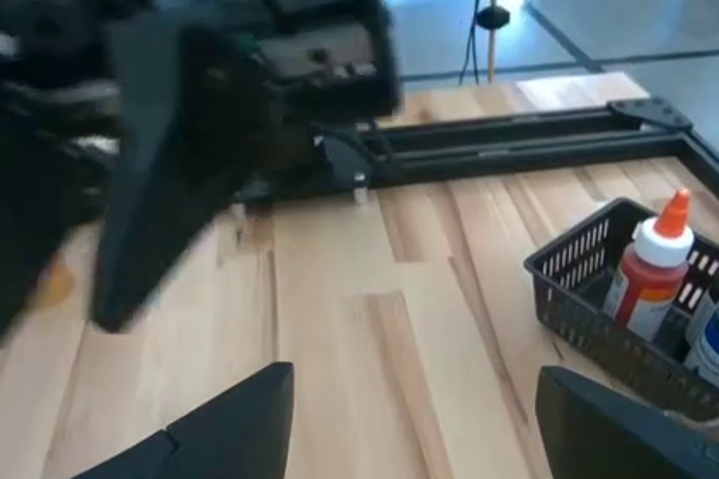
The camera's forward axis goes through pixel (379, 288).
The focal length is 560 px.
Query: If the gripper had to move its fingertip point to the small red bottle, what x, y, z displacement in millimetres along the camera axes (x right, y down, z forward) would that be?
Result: 142, -30, 192
